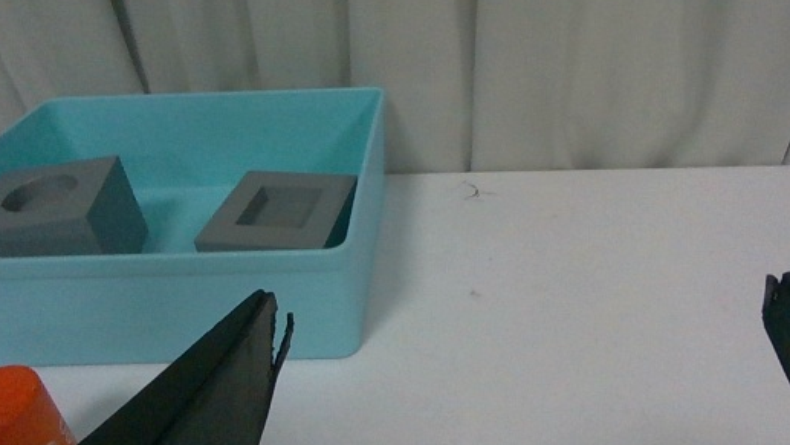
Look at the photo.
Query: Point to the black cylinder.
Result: not in the image
